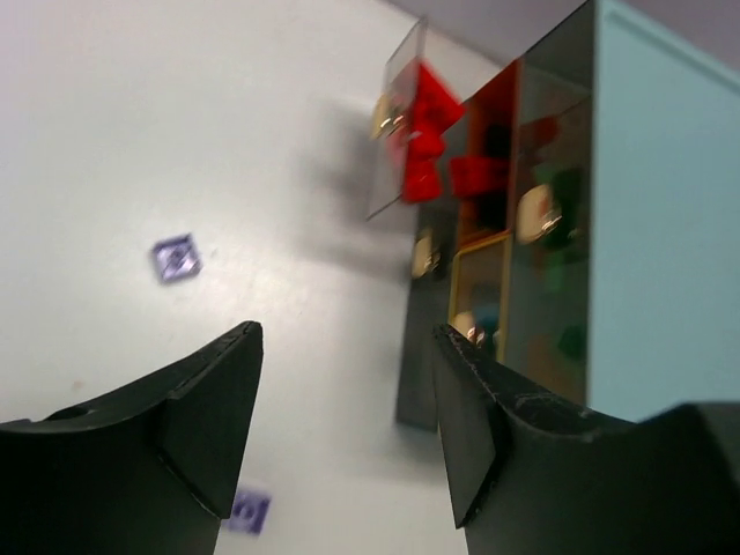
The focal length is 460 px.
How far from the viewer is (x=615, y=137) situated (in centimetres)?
30.5

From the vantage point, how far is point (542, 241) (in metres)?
0.322

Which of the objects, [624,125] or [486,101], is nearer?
[624,125]

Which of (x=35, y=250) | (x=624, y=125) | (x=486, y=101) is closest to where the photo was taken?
(x=624, y=125)

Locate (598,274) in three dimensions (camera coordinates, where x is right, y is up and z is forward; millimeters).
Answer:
(146, 5, 278)

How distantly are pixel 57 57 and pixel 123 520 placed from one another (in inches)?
17.81

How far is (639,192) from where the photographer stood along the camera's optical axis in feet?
1.008

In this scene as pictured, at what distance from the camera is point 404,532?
0.450 m

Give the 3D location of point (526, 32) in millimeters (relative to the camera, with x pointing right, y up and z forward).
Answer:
(200, 301, 543)

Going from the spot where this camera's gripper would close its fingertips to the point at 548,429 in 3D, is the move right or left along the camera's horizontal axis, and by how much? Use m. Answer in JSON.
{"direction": "right", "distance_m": 0.032}

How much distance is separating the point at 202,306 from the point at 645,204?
35.9cm

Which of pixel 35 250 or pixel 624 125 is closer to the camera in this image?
pixel 624 125

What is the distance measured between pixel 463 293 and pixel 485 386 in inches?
12.42

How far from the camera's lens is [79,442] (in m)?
0.054

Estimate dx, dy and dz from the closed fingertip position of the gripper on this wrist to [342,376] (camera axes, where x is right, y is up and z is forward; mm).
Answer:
(-13, -76, 299)

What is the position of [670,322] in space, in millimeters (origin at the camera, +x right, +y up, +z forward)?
(207, -27, 302)

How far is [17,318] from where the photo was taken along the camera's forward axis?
35.0cm

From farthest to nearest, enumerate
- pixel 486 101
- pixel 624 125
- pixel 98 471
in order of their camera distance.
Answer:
pixel 486 101
pixel 624 125
pixel 98 471

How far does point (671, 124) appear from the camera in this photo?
33.4 centimetres

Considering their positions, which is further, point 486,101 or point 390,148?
point 486,101

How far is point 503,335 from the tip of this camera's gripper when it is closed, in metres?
0.218

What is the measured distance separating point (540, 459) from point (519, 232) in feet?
1.007

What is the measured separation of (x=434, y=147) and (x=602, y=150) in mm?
140

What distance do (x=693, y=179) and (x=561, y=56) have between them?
136mm

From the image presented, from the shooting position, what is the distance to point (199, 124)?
1.398ft

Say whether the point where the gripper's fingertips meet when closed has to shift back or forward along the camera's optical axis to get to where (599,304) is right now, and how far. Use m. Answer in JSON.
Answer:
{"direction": "forward", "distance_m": 0.126}

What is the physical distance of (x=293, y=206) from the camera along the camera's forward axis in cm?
45.3
